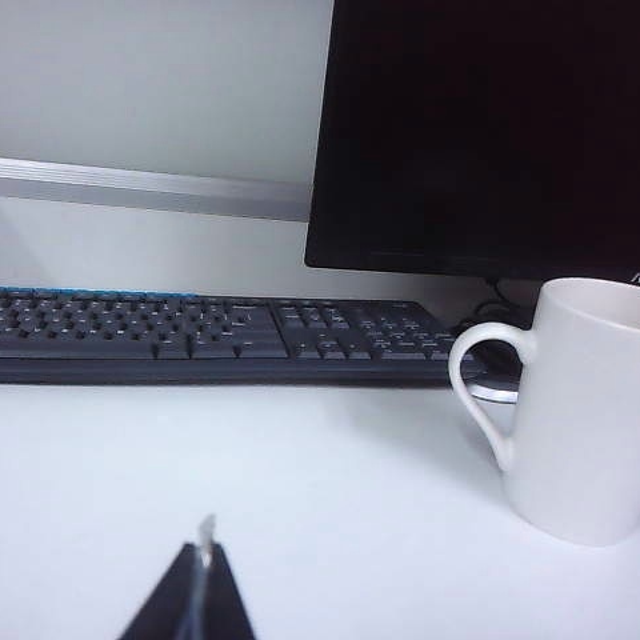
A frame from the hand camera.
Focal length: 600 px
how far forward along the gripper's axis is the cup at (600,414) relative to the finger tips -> 16.7 cm
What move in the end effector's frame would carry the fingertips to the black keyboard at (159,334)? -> 7.1 cm to the left, then 14.2 cm down, then 31.6 cm forward
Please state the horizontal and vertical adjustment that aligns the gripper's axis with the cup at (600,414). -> 16.6 cm to the right, then 9.8 cm down
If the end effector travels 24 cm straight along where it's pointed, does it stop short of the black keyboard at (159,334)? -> Yes
